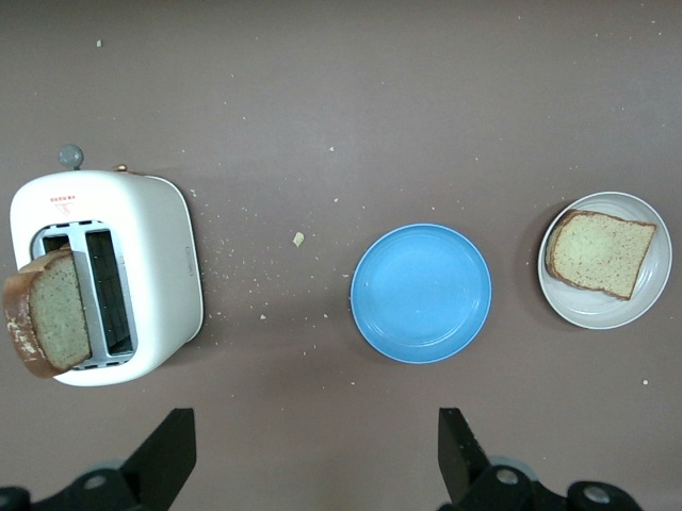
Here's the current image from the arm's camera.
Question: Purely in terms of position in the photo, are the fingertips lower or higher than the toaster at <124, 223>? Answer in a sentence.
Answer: The fingertips are lower in the photo.

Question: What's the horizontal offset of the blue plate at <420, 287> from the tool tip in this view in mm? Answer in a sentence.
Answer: My estimate is 119 mm to the right.

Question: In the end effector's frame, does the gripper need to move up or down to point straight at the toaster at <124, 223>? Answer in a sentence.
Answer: Move the gripper up.

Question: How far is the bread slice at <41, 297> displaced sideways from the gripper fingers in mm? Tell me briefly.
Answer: Around 255 mm to the left.

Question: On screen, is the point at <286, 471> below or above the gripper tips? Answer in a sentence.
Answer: In the photo, the point at <286, 471> is below the gripper tips.

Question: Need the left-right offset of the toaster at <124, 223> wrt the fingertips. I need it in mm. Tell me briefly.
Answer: Approximately 210 mm to the left.

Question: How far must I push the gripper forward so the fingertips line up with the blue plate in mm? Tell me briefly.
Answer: Something like 432 mm.

